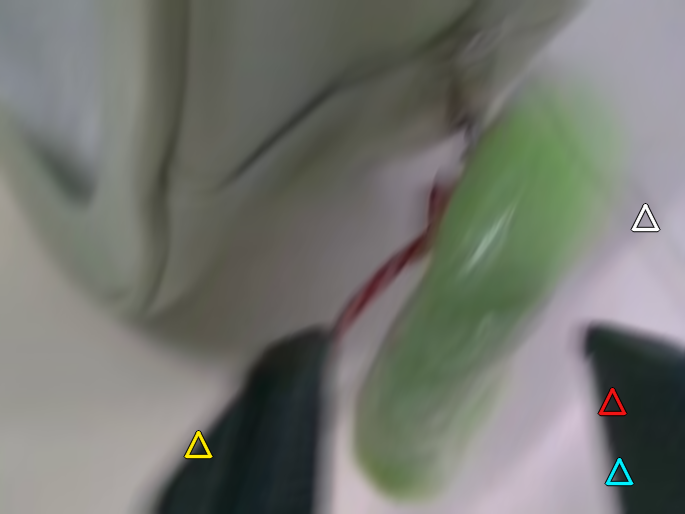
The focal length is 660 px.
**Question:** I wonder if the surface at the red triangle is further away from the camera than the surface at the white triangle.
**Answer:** no

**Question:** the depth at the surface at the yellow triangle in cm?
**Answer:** 7.2

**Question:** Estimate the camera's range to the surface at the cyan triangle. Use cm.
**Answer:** 8.6

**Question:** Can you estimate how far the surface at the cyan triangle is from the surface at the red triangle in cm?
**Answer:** 1.0

